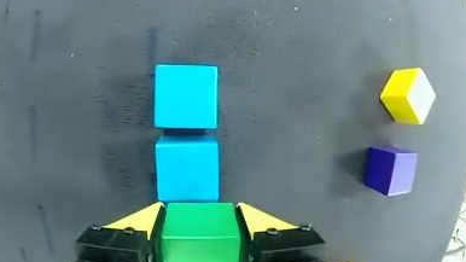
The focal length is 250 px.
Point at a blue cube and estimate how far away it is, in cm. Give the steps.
Position in the image: (186, 159)
Endpoints: (156, 168), (219, 168)
Size in the image = 219 - 156 = 63 px
Physical size ≈ 3.1 cm
Depth = focal length * physical size / size in the image = 250 * 3.1 / 63 = 12.3 cm
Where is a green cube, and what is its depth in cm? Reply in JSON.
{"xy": [201, 232], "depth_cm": 9.1}
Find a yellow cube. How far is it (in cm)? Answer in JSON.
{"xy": [407, 95], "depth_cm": 12.9}
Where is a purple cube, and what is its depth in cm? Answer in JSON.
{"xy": [390, 166], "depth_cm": 13.4}
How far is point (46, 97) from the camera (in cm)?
14.4
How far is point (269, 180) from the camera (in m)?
0.155
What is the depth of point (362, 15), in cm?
15.6
